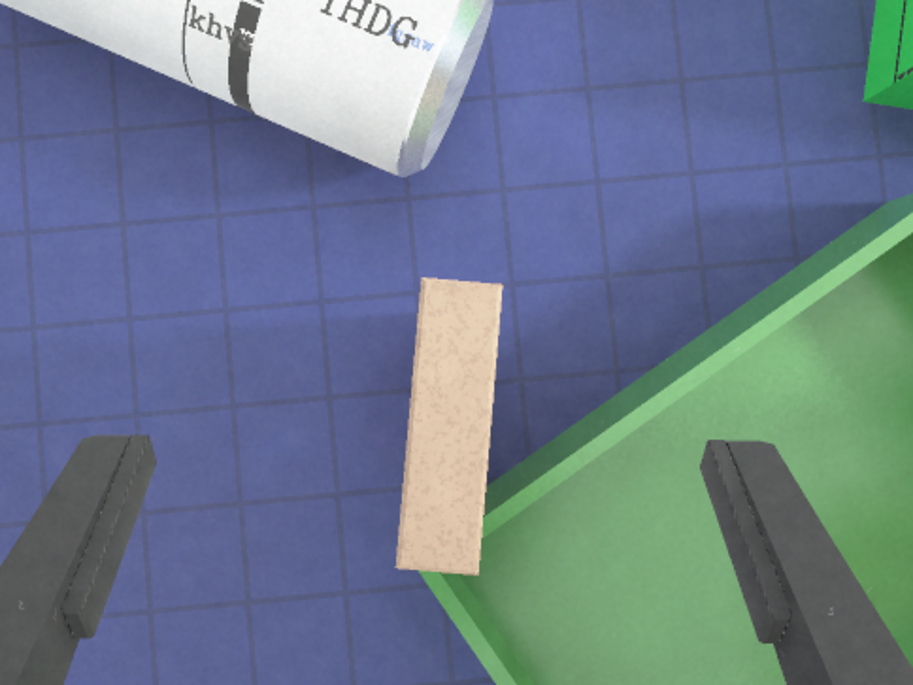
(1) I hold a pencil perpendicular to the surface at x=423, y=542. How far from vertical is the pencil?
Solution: 0 degrees.
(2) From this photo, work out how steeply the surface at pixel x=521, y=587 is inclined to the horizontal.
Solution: 0 degrees.
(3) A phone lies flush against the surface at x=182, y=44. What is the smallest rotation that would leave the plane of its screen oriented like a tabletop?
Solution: 55 degrees.
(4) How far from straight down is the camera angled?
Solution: 2 degrees.
